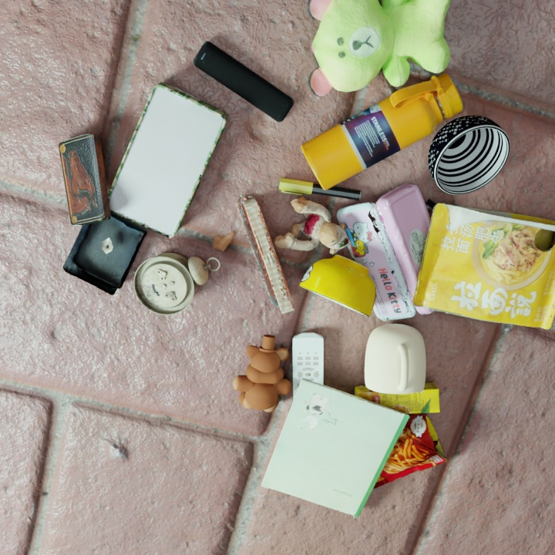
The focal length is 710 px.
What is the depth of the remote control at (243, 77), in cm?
102.0
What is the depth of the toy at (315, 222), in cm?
106.3
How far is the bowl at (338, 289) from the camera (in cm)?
107.3
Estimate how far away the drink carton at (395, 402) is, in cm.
115.9
